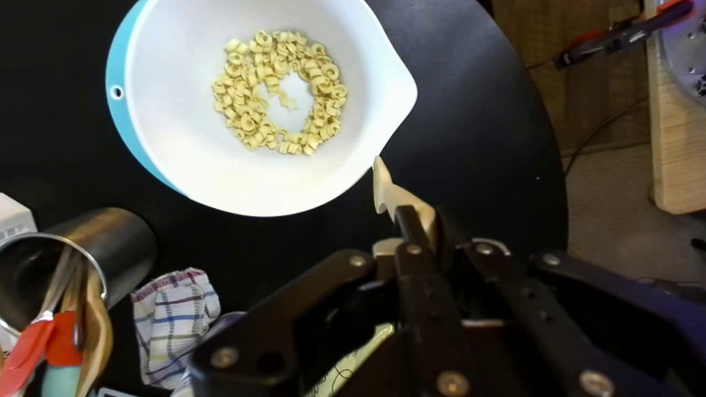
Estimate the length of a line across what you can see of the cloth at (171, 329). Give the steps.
Actual span ≈ 12.1 cm
Edge pixels: (137, 334), (209, 325)
Span in the image = √((209 - 137)² + (334 - 325)²) = 73 px
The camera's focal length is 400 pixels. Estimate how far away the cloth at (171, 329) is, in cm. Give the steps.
Distance from the camera = focal length × actual span / span in the image = 400 × 12.1 / 73 = 66.3 cm
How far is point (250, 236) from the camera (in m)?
0.642
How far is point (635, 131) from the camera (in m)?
1.409
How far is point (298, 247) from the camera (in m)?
0.649
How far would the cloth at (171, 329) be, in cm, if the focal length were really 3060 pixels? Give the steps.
Distance from the camera = focal length × actual span / span in the image = 3060 × 12.1 / 73 = 507.2 cm
